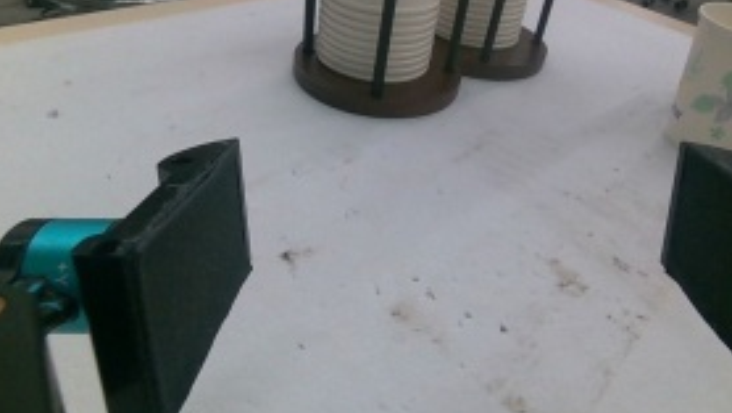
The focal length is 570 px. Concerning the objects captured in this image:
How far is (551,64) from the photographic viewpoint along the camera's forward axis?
427mm

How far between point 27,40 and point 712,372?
40.2 centimetres

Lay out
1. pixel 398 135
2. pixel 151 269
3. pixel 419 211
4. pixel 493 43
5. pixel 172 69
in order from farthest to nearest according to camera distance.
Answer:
1. pixel 493 43
2. pixel 172 69
3. pixel 398 135
4. pixel 419 211
5. pixel 151 269

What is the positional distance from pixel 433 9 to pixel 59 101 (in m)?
0.210

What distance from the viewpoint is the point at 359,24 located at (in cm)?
31.8

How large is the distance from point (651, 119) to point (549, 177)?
126 millimetres

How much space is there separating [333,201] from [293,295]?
0.060 metres

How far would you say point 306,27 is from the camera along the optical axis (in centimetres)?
35.0

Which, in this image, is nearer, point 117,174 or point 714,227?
point 714,227

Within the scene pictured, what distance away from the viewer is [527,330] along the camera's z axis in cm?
21.5

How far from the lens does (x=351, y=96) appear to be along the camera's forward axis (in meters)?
0.325

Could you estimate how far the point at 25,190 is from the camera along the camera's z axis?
24.7 centimetres

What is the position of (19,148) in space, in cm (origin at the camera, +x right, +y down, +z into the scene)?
(-15.8, -2.7, 27.1)

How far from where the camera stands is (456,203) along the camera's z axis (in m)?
0.273

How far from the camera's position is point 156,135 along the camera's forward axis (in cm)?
29.1

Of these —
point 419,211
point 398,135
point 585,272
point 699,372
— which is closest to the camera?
point 699,372

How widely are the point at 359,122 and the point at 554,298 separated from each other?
0.492ft

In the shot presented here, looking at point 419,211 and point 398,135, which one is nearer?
point 419,211

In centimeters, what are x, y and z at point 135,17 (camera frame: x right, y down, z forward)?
(-16.1, -13.4, 40.5)

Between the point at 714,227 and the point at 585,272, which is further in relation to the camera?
the point at 585,272

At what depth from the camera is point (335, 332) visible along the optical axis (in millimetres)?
206

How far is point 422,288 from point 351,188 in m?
0.069

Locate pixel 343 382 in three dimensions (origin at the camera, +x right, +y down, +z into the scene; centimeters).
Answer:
(-0.7, 5.7, 19.0)
